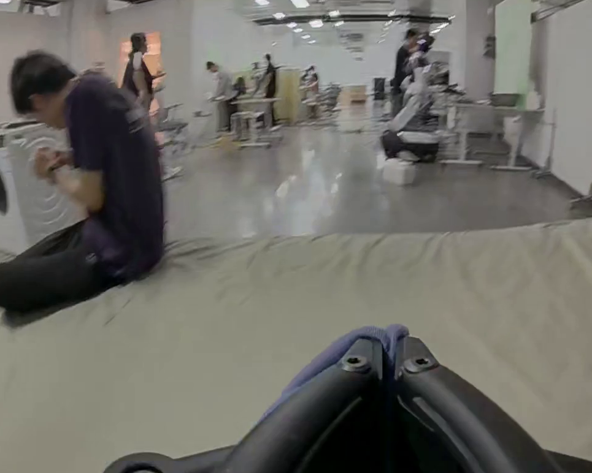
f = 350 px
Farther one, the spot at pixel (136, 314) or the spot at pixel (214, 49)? the spot at pixel (214, 49)
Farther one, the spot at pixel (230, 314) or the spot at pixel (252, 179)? the spot at pixel (252, 179)
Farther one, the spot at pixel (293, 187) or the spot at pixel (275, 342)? the spot at pixel (293, 187)
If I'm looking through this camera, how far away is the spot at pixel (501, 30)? 10.8 ft
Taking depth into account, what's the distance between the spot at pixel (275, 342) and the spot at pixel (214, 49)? 23.0 ft
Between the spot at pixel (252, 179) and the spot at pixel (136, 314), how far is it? 10.1 ft
